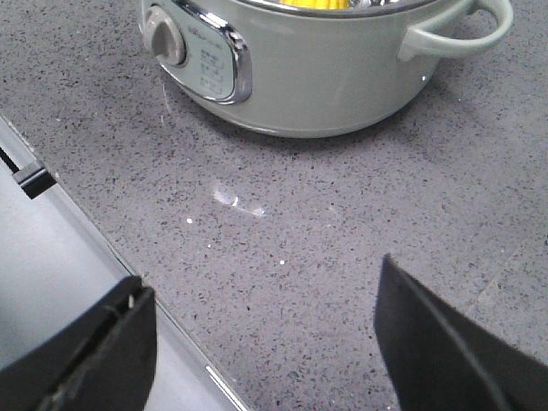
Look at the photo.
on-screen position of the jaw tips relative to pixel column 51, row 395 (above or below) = Above.
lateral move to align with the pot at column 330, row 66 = 1.7 in right.
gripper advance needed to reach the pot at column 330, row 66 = 7.2 in.
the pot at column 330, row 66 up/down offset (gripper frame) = 1.6 in up.
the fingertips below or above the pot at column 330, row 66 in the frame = Below.
